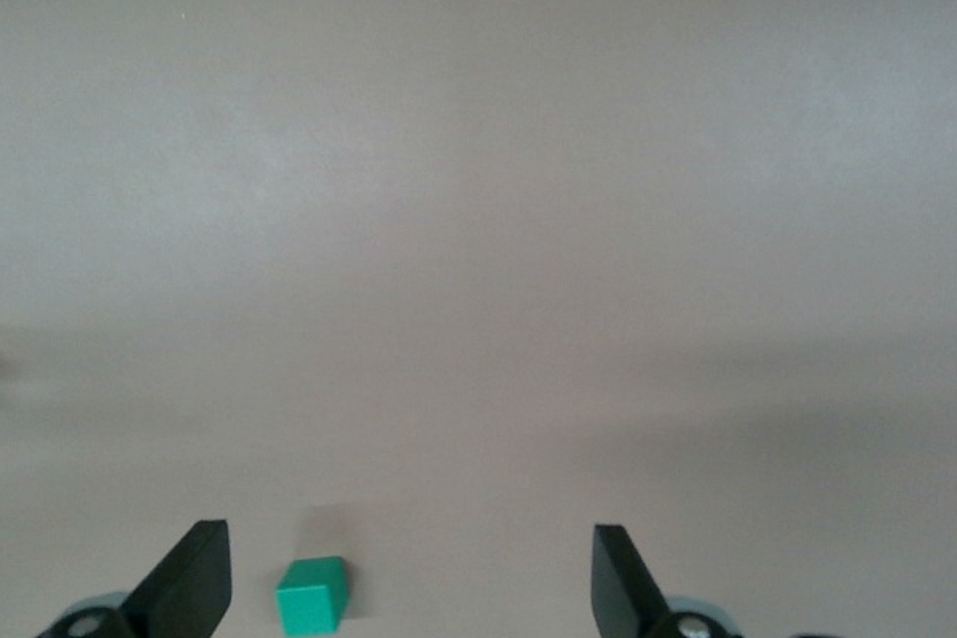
Prompt: Along the approach axis only, how far from the fingertips to the block @ x=315, y=584? Reply in plain English.
Response: 357 millimeters in the pointing direction.

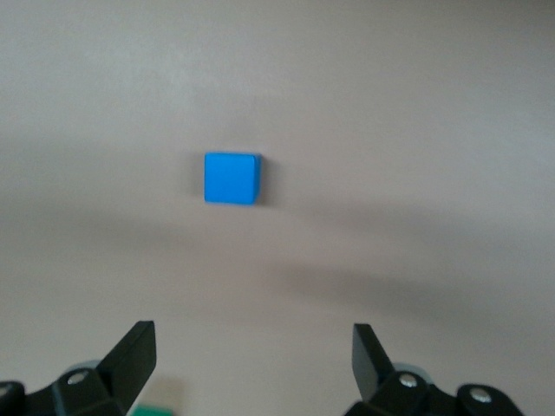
Prompt: Along the approach axis only, how far from the fingertips to the blue block @ x=231, y=173? Reply in plain English.
Response: 171 millimeters in the pointing direction.

